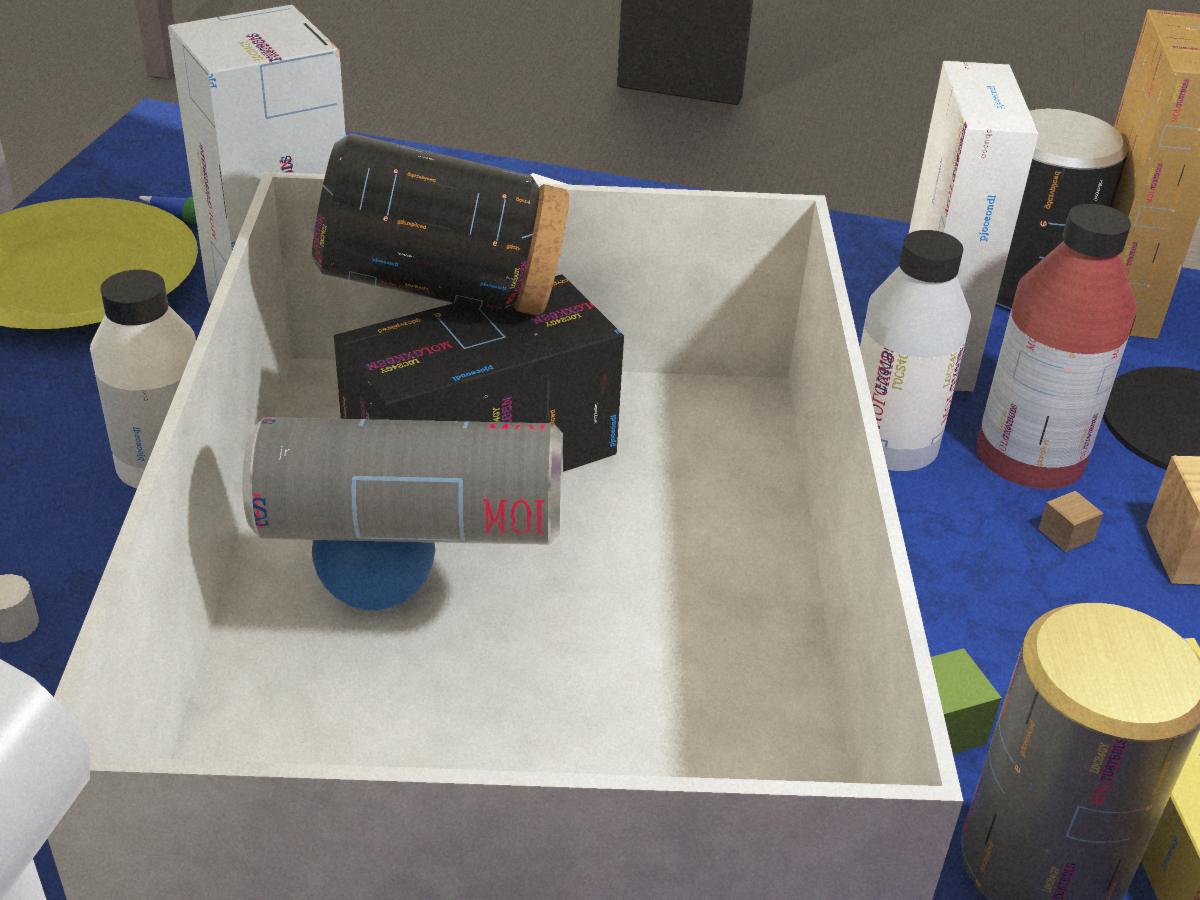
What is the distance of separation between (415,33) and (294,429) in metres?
2.384

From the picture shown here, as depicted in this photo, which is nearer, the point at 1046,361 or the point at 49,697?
the point at 49,697

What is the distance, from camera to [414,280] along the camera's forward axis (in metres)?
0.708

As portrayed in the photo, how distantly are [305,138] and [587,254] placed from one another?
6.48 inches

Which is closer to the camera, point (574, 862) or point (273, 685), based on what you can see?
point (574, 862)

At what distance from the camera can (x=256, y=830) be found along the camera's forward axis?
48.2 centimetres

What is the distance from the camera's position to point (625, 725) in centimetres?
63.9

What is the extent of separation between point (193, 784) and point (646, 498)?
13.42 inches

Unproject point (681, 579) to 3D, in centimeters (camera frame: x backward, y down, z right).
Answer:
(-71.3, 6.3, 4.0)

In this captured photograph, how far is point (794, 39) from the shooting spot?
9.540 ft

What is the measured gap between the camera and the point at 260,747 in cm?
62.1

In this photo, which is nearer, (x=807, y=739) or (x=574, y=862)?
(x=574, y=862)

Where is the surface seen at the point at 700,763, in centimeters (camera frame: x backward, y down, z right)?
(-62.4, 13.4, 4.3)

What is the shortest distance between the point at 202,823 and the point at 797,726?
272mm

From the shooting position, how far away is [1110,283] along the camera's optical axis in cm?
71.8

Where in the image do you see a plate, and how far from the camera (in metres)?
(81, 255), 0.919 metres

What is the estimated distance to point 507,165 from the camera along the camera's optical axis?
1046mm

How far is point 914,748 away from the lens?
20.18 inches
